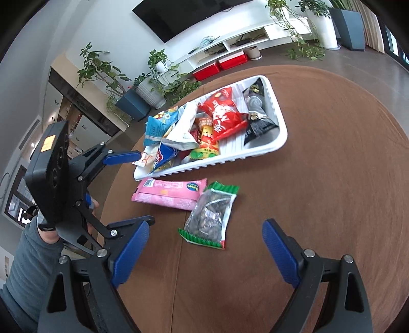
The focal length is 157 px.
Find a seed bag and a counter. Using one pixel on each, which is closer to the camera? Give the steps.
Seed bag: pixel (211, 216), depth ≈ 18.5 cm
Counter: pixel (332, 179), depth ≈ 13.4 cm
Compare the depths: 13.4 < 18.5
Closer: counter
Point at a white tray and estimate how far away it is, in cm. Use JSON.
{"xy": [280, 123], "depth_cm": 17.3}
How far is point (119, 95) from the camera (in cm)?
211.4
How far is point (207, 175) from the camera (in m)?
0.248
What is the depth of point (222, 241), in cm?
17.1
